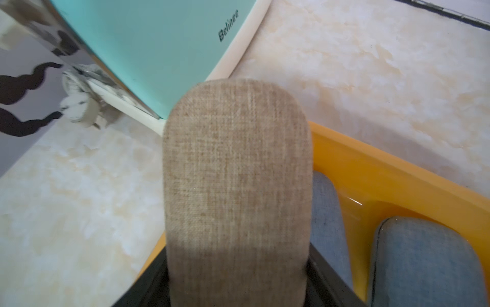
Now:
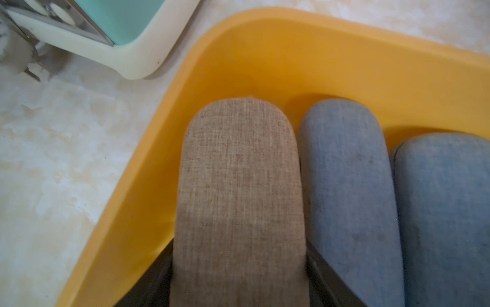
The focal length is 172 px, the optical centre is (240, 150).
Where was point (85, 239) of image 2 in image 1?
[117, 264]
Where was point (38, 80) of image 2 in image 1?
[99, 128]
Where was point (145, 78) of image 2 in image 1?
hidden
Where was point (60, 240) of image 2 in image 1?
[98, 262]
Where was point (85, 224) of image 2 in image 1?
[118, 251]
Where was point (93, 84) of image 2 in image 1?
[138, 135]
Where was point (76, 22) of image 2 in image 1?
[135, 104]
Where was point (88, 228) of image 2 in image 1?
[120, 255]
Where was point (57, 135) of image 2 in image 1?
[106, 173]
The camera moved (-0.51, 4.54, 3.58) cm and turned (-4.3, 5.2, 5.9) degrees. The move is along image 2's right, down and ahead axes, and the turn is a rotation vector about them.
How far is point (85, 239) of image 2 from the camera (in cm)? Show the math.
Match in image 1: (117, 264)
Lens distortion: small, but non-square pixels can throw off triangulation
Depth by eye ≈ 15.1 cm
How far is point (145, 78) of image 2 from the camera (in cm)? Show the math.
Match in image 1: hidden, so can't triangulate
Depth by eye ≈ 18.0 cm
